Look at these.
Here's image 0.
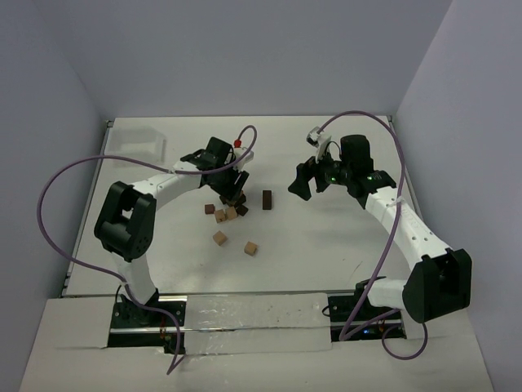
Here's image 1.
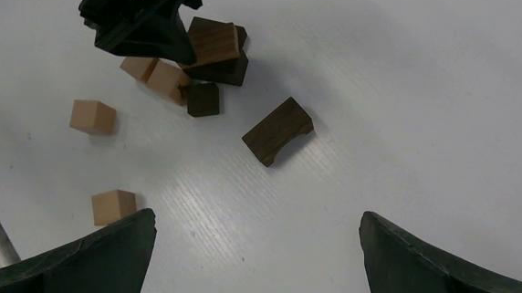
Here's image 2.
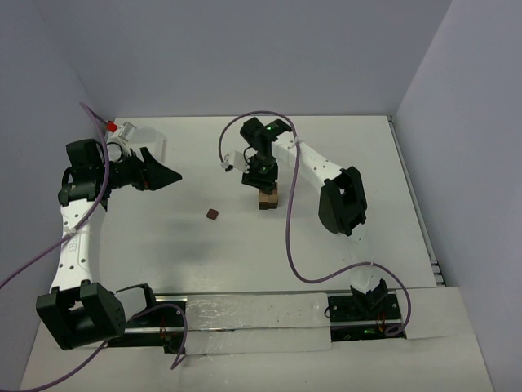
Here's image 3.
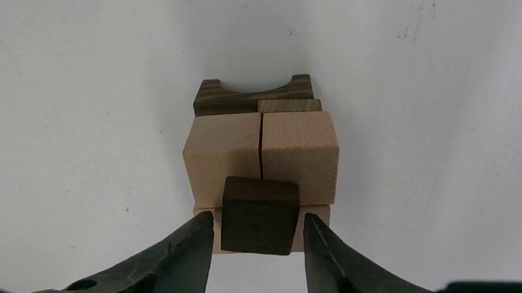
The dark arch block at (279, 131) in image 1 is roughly 1.2 inches across.
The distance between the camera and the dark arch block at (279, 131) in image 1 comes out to 12.6 inches.
